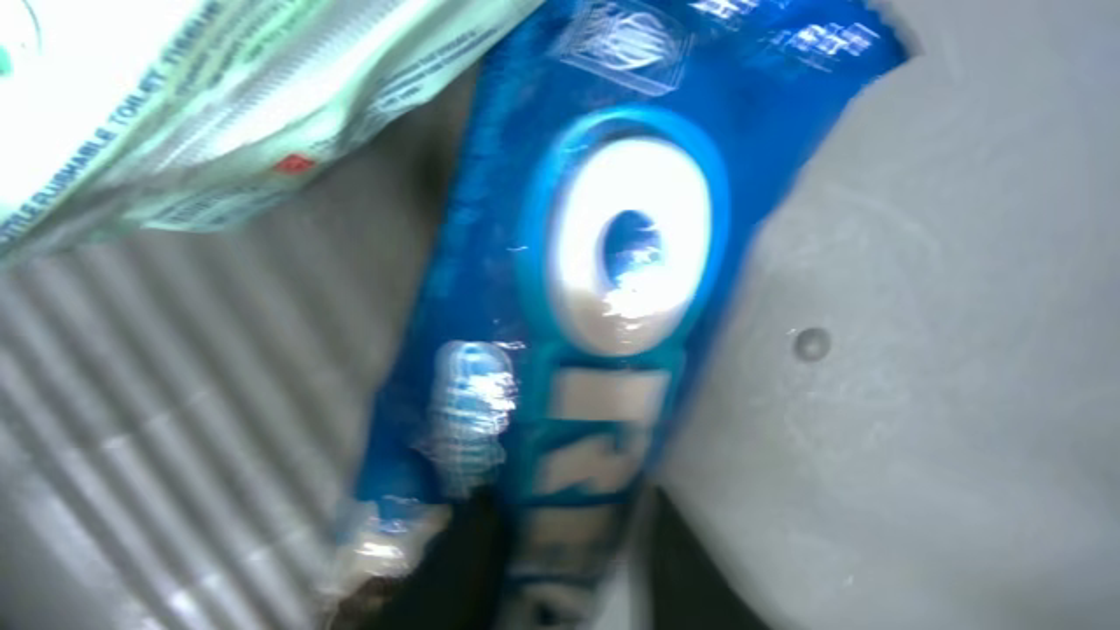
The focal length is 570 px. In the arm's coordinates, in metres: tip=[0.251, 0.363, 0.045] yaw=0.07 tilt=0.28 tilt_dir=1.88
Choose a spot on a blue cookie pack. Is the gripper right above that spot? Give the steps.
Blue cookie pack: at (658, 107)
Where the gripper would land: (556, 517)
Offset right in the picture ≈ 0.012 m
Offset up in the picture ≈ 0.063 m
Picture right, in the arm's axes = (cos(yaw), sin(yaw)) = (cos(0.07), sin(0.07)) = (0.998, 0.070)
Picture up, in the arm's axes = (-sin(yaw), cos(yaw)) = (-0.070, 0.998)
Move = offset right × picture right + offset up × picture up = 0.012 × (0.998, 0.070) + 0.063 × (-0.070, 0.998) = (0.008, 0.064) m
Target = tip + move = (0.251, 0.363) + (0.008, 0.064) = (0.259, 0.427) m
Distance to move = √(0.008² + 0.064²) = 0.064 m
Lined up (within 0.02 m)? 0.064 ≥ 0.02, so no
